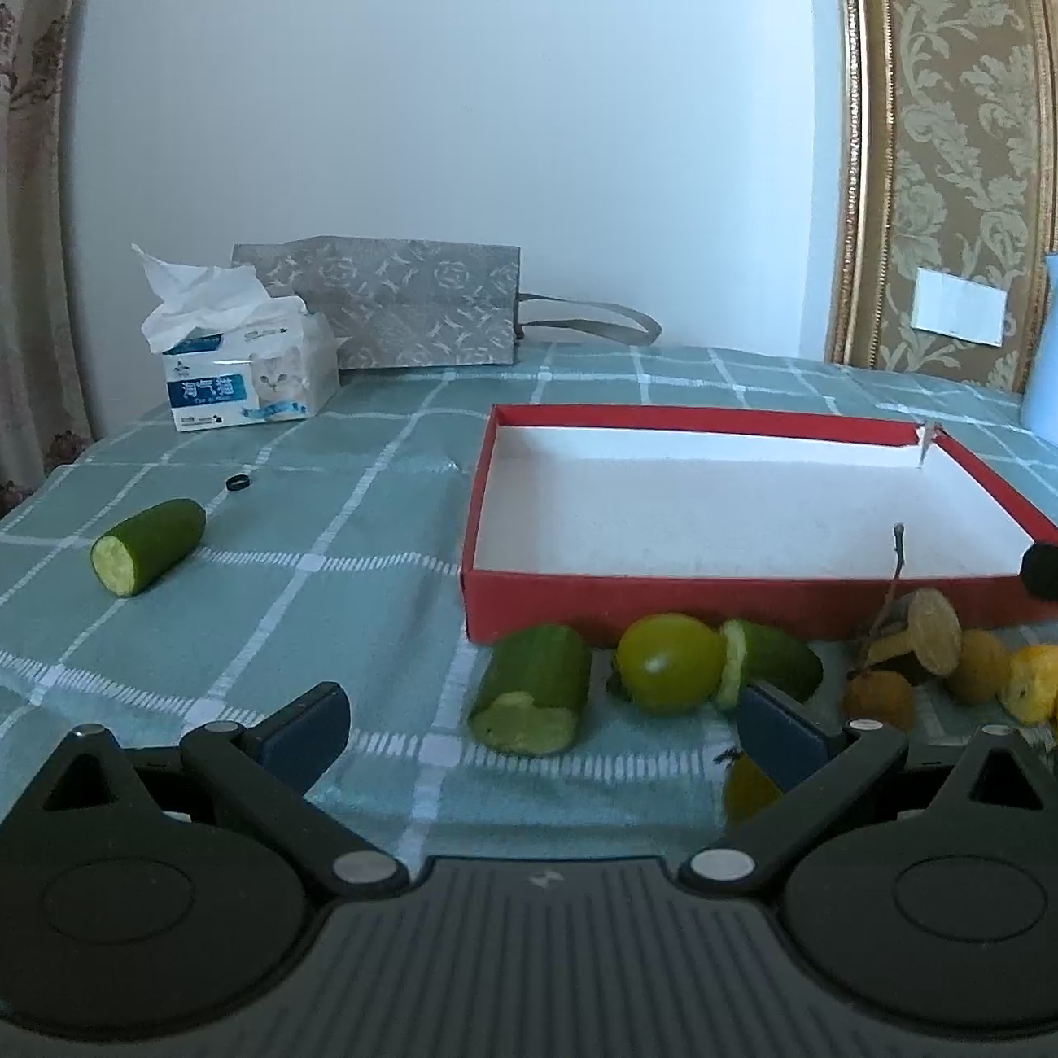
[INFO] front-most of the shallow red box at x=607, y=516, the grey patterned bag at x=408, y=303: the shallow red box
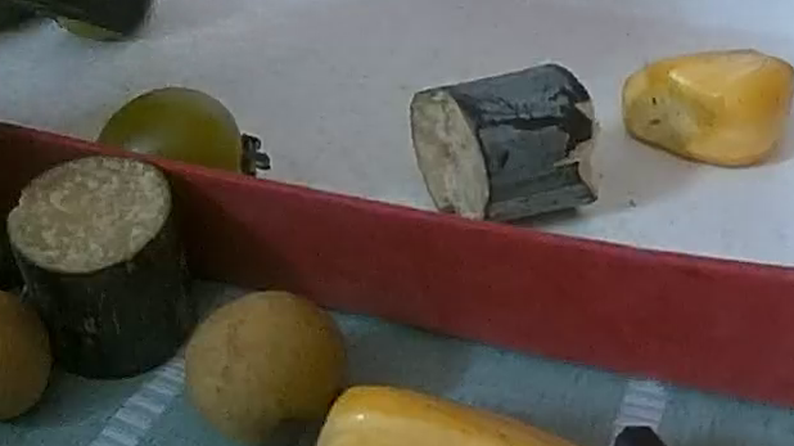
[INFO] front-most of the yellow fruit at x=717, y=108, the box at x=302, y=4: the yellow fruit
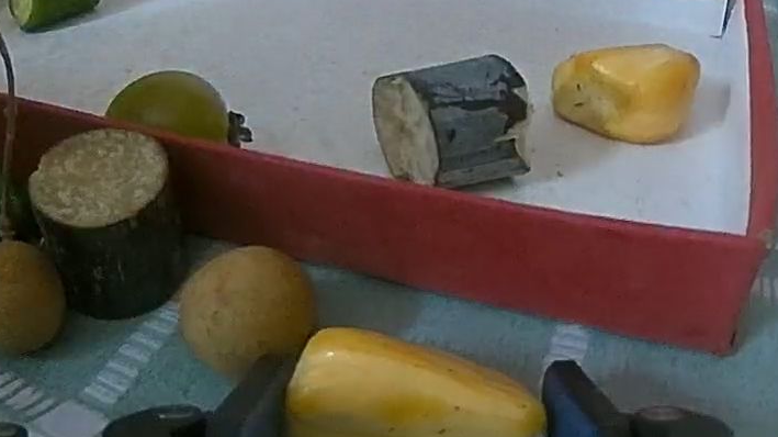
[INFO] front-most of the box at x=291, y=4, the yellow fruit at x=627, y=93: the yellow fruit
